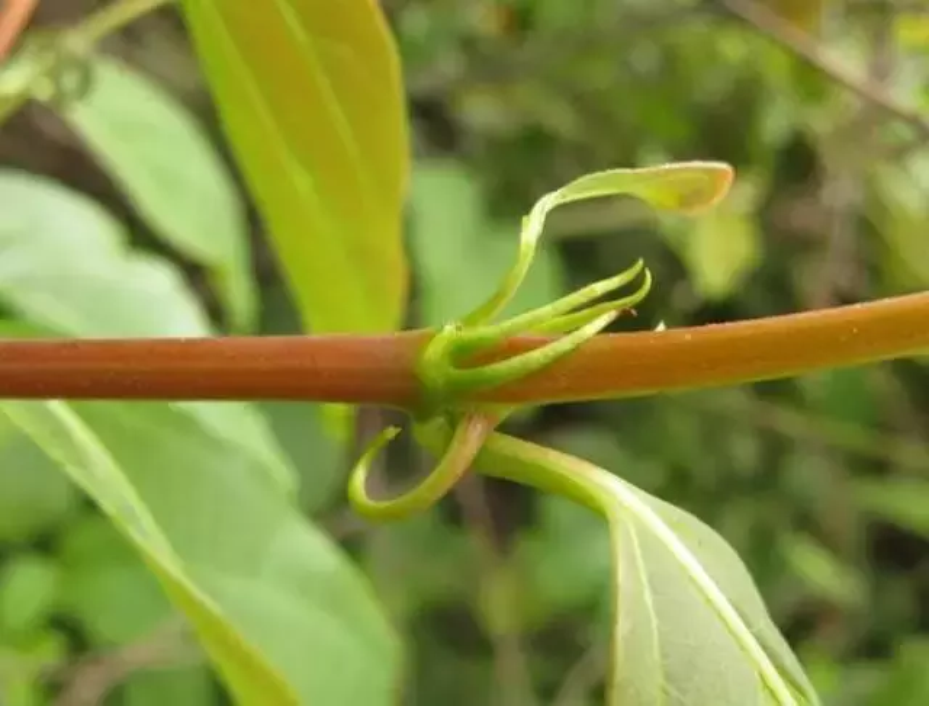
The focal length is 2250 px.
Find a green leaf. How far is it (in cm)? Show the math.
Position in the image: (169, 176)
Opposite edges: (90, 63), (253, 318)
Size in the image = sqrt((253 - 90)^2 + (318 - 63)^2) = 303 px
Actual size ≈ 3.8 cm
Depth = focal length * actual size / size in the image = 2250 * 3.8 / 303 = 28.2 cm
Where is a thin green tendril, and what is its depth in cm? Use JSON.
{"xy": [433, 481], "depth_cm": 12.6}
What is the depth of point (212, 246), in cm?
27.3
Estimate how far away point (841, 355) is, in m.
0.123
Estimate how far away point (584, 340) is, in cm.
12.3
